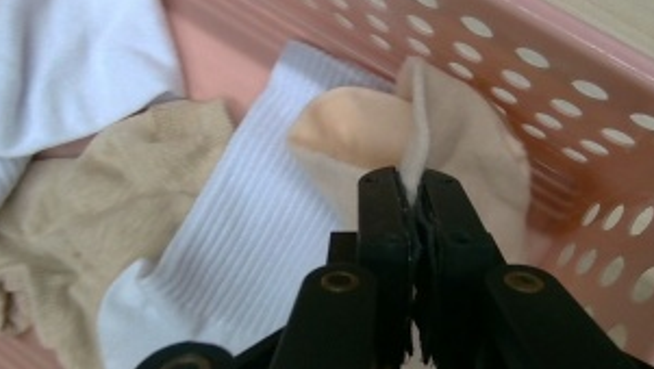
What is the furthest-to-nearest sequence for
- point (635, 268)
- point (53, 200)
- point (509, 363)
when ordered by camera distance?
1. point (53, 200)
2. point (635, 268)
3. point (509, 363)

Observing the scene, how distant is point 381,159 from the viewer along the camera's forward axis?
0.493ft

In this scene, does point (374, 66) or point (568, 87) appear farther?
point (374, 66)

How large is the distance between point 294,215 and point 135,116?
0.075 m

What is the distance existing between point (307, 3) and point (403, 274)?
12.1 centimetres

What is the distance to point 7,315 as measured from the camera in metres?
0.195

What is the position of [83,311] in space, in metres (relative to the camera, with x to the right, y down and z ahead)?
(-0.090, 0.048, 0.184)

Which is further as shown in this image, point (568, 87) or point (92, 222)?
point (92, 222)

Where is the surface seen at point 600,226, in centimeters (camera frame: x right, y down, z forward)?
(8.2, 1.3, 13.5)

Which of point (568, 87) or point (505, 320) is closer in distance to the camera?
point (505, 320)

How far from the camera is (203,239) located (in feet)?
0.539

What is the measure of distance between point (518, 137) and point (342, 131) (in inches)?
2.35

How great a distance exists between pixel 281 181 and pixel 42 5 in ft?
0.384

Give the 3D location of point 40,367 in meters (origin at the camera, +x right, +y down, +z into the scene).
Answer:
(-0.115, 0.074, 0.201)

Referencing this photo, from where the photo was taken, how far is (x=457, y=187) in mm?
98

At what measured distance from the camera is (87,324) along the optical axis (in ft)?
0.599

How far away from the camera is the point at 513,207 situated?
0.149 metres

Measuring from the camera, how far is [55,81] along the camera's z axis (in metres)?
0.188

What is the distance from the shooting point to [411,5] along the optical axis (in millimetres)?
120

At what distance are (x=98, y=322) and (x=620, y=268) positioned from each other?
16.3 cm

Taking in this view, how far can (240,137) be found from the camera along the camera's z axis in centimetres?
17.1

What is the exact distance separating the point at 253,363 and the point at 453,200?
0.047 m

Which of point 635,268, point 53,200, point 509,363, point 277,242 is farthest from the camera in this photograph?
point 53,200
